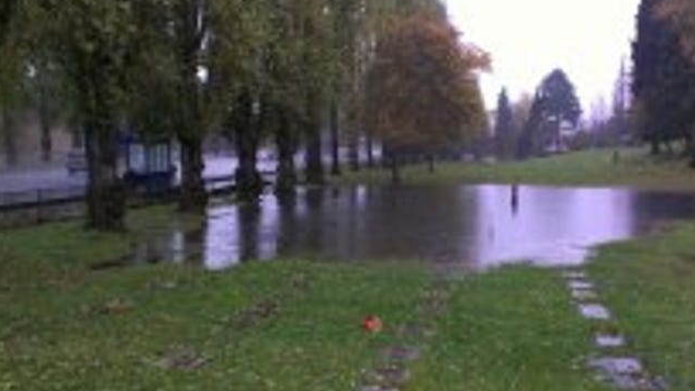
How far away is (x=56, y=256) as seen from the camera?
92.1 ft

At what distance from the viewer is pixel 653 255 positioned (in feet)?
96.4

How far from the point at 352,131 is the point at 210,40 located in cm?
3750

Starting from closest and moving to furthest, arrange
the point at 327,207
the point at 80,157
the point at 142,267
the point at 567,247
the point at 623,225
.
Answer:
the point at 142,267 → the point at 567,247 → the point at 623,225 → the point at 327,207 → the point at 80,157

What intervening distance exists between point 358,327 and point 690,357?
4.55 metres

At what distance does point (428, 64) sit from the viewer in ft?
228

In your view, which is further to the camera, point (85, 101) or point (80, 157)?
point (80, 157)

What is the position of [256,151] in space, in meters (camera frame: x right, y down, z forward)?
(-3.64, -1.77, 53.29)

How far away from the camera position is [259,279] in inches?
909

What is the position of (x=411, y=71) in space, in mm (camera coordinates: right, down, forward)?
(3347, -6488, 69944)

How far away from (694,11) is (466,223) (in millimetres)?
29800

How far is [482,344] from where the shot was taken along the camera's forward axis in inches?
642

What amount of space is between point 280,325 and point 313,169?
4954cm

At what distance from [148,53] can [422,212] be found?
1310cm

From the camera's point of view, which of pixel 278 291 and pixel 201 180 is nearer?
pixel 278 291

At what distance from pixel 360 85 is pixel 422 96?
3309mm

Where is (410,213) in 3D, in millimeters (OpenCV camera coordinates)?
(2101, 608, 44611)

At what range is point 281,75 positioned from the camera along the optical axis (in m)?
47.7

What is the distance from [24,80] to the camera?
29864 mm

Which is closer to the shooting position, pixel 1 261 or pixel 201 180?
pixel 1 261

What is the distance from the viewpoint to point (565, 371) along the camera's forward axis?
1447cm

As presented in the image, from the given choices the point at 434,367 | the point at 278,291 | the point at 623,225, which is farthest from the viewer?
the point at 623,225

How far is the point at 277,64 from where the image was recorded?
152 feet
